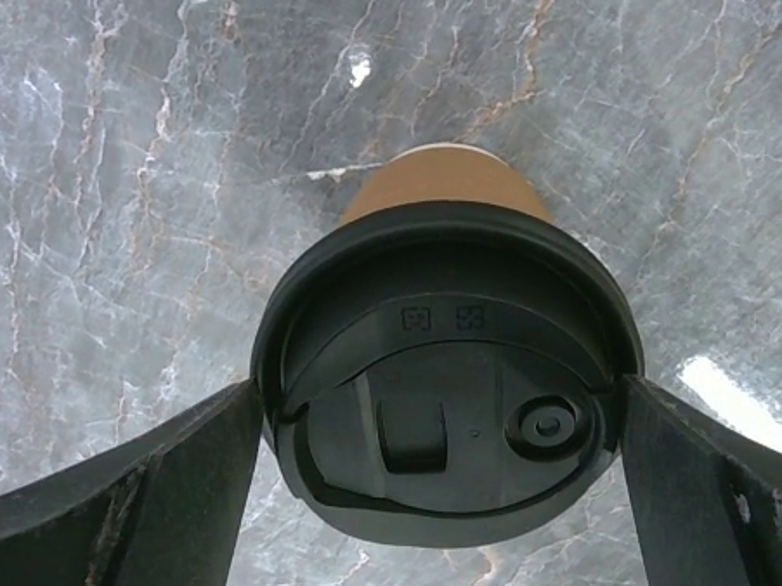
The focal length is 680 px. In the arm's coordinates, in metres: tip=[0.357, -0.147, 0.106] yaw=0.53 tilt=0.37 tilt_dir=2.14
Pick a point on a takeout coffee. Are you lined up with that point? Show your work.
Takeout coffee: pixel (444, 359)
Where the gripper would land: (437, 392)
Gap right in the picture: about 0.002 m
Gap up in the picture: about 0.015 m
Picture right, in the arm's axes = (cos(yaw), sin(yaw)) = (cos(0.53), sin(0.53)) = (0.863, 0.506)
Picture up, in the arm's axes = (-sin(yaw), cos(yaw)) = (-0.506, 0.863)
Move = gap right * picture right + gap up * picture up = 0.002 * (0.863, 0.506) + 0.015 * (-0.506, 0.863) = (-0.006, 0.014) m
Target = tip + move = (0.357, -0.147) + (-0.006, 0.014) = (0.351, -0.133) m
Distance to move = sqrt((-0.006)^2 + 0.014^2) = 0.015 m
Lined up (within 0.02 m)? 0.015 < 0.02, so yes
